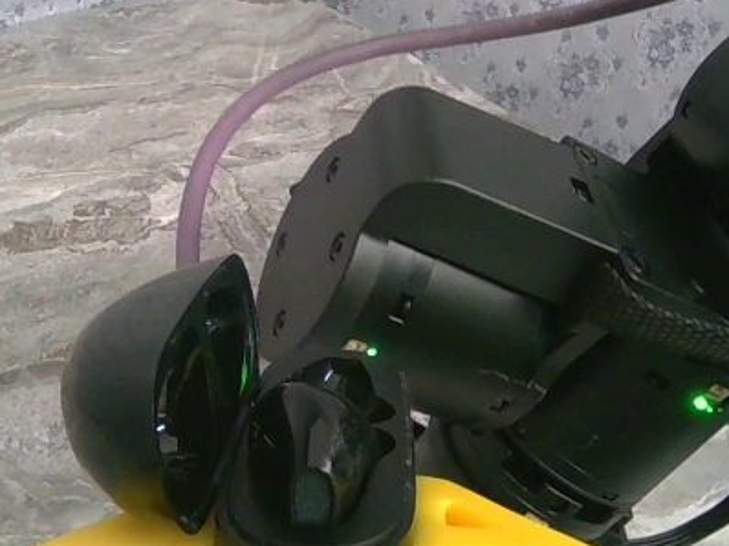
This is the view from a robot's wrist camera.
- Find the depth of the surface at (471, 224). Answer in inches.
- approximately 5.9 in
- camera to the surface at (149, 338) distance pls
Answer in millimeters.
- approximately 72 mm
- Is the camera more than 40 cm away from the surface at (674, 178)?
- no
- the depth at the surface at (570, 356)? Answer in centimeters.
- approximately 16.5 cm
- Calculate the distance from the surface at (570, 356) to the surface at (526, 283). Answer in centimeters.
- approximately 2.1 cm
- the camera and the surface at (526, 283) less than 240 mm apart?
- yes
